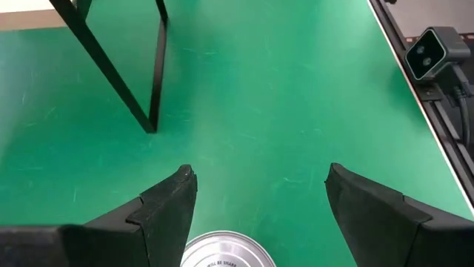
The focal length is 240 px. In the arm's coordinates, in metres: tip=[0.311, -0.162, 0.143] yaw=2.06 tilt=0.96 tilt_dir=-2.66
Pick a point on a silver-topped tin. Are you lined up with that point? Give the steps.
Silver-topped tin: at (225, 251)
Going straight down, the gripper lands at: (248, 239)
Error right in the picture ≈ -0.019 m
Error up in the picture ≈ -0.016 m
Picture right, in the arm's axes = (cos(yaw), sin(yaw)) = (cos(2.06), sin(2.06)) = (-0.470, 0.883)
Picture up, in the arm's axes = (-sin(yaw), cos(yaw)) = (-0.883, -0.470)
Move = error right × picture right + error up × picture up = -0.019 × (-0.470, 0.883) + (-0.016) × (-0.883, -0.470) = (0.023, -0.009) m
Target = tip + move = (0.311, -0.162) + (0.023, -0.009) = (0.334, -0.171) m
Length of the move = √(0.023² + (-0.009)²) = 0.025 m
Lined up (within 0.02 m)? 0.025 ≥ 0.02, so no
